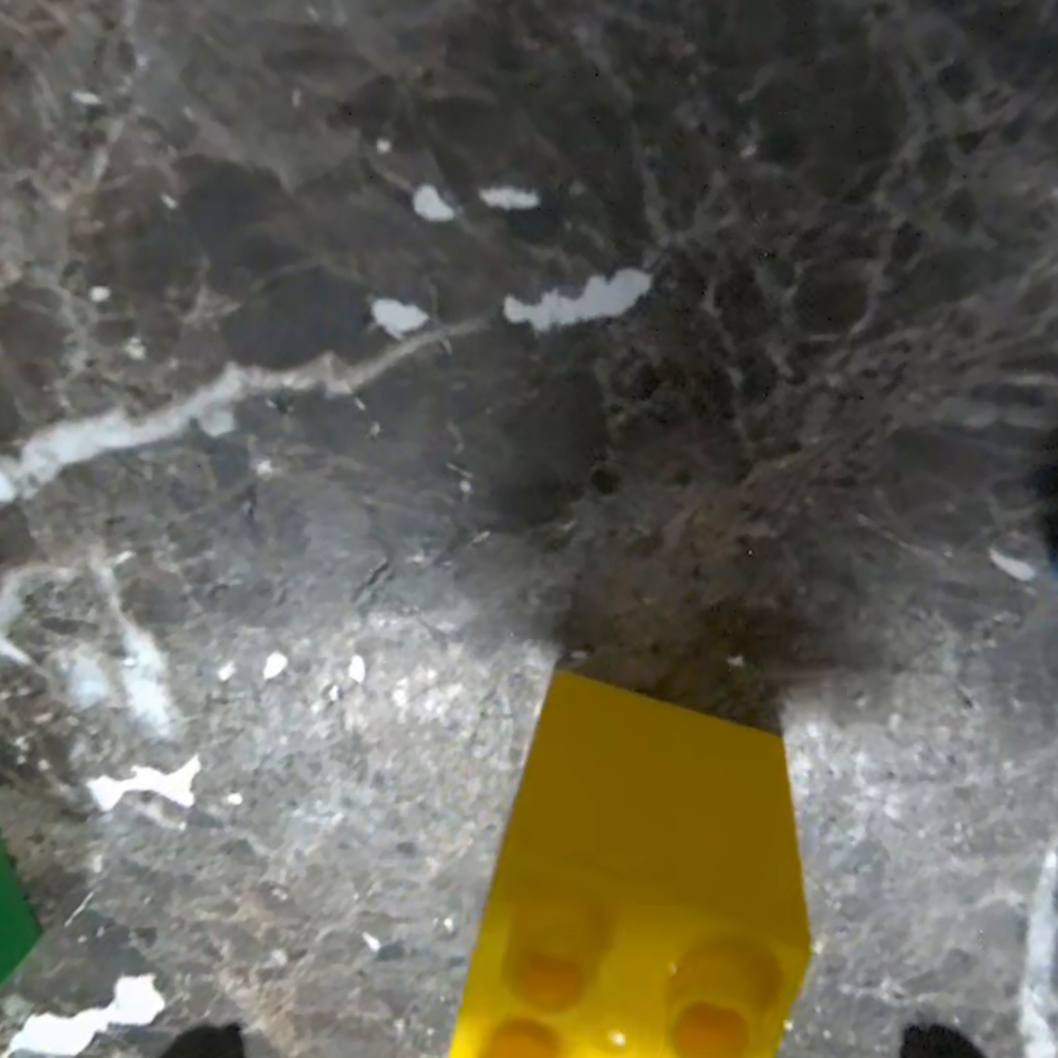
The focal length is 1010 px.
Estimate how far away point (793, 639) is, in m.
0.129
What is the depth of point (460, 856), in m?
0.144
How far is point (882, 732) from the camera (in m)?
0.131
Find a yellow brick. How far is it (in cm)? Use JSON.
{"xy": [633, 930], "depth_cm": 9.9}
